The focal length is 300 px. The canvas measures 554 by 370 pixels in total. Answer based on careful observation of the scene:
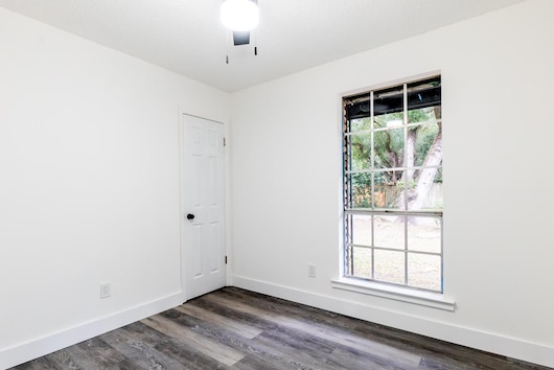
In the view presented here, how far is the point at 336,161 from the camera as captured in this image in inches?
117

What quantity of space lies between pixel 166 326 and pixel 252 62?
264 centimetres

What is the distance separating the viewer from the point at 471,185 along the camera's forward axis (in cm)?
232

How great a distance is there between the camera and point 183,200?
321 cm

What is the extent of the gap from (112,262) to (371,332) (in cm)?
236

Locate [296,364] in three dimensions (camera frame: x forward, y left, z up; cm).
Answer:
(207, -13, -127)

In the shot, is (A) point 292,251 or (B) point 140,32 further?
(A) point 292,251

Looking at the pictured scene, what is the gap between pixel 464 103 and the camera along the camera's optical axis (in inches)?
93.0

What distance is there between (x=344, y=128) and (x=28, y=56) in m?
2.70

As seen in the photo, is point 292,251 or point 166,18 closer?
point 166,18

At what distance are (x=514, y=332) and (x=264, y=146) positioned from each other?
274cm

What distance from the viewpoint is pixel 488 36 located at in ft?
7.43

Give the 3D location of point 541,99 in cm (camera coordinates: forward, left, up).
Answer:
(208, -179, 57)

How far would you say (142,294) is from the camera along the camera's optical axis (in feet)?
9.29

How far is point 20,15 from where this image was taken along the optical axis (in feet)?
6.97

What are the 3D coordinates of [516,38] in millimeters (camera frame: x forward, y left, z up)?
(2169, -1684, 1030)

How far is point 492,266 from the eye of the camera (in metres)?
2.24

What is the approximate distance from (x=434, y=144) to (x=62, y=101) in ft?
10.1

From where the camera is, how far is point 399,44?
104 inches

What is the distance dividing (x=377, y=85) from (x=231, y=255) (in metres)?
2.59

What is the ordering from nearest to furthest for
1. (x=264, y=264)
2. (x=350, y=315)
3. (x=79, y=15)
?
(x=79, y=15) → (x=350, y=315) → (x=264, y=264)

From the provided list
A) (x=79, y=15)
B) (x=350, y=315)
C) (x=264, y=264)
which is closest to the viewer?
(x=79, y=15)

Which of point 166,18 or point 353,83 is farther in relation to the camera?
point 353,83
